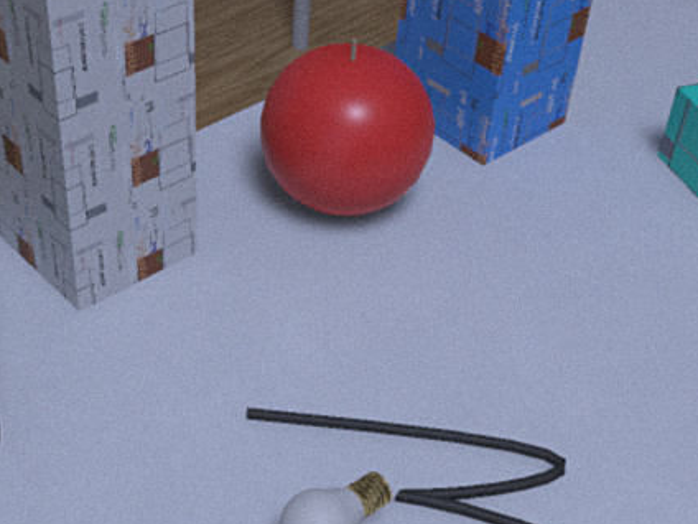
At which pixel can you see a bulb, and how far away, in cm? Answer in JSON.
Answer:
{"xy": [330, 518], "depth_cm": 43.4}

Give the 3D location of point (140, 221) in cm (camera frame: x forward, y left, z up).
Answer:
(53.8, 9.0, 1.8)

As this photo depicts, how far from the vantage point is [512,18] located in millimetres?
591

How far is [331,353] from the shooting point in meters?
0.533

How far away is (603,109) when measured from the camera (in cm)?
69.2

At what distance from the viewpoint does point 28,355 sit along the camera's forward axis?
0.519 m

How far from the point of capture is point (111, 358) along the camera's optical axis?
52.1cm

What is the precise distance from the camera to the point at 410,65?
2.145 ft

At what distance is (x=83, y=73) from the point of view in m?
0.472

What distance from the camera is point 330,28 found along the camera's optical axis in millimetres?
2222

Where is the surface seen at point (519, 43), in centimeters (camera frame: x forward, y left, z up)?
(60.6, -8.2, 10.5)
